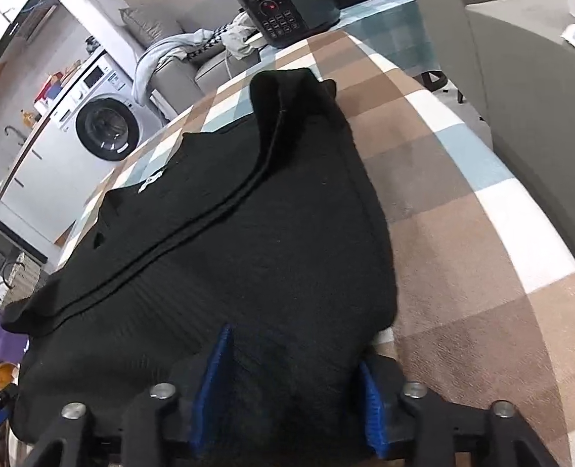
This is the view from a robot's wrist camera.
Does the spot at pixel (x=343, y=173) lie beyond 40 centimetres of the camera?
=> nope
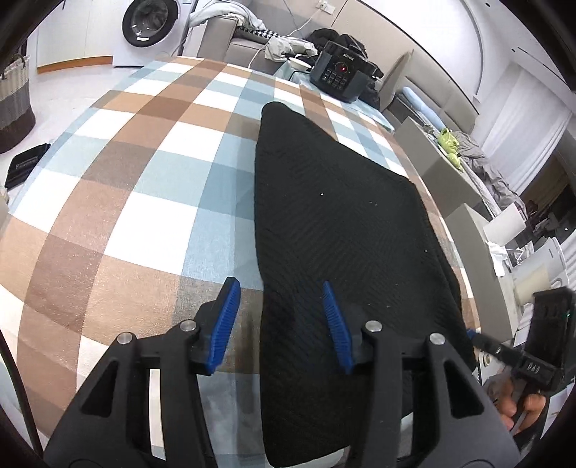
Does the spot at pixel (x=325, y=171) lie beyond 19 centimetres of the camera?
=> yep
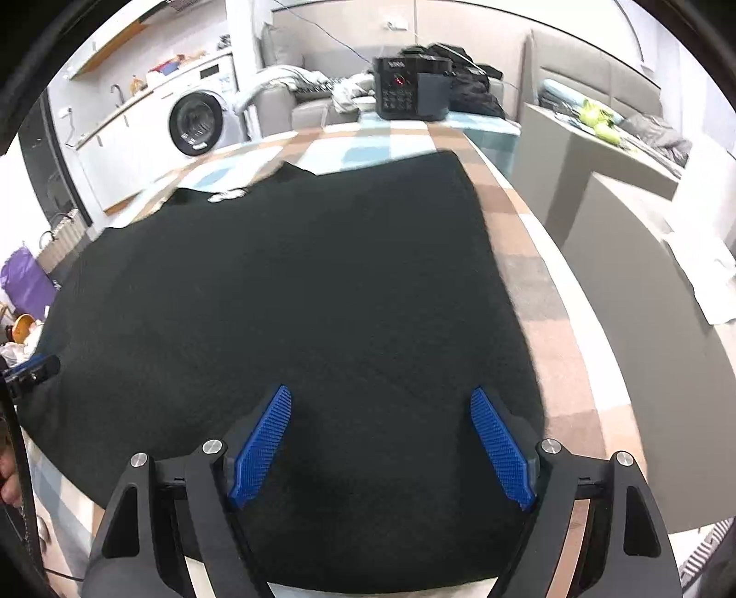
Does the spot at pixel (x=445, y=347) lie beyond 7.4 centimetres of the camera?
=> yep
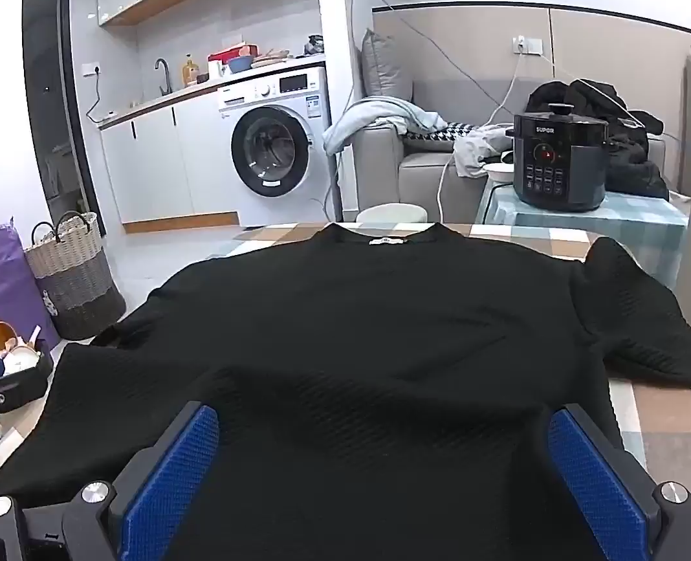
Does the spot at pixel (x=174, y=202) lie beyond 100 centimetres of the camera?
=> yep
